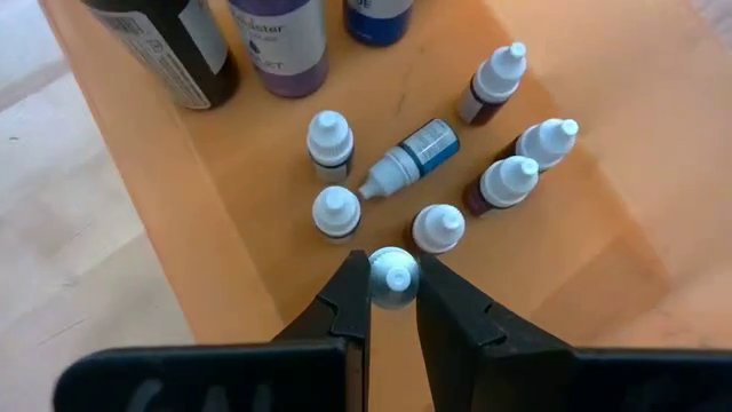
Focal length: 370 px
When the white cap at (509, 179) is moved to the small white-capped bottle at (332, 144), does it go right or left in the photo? Left.
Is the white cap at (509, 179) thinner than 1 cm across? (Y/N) N.
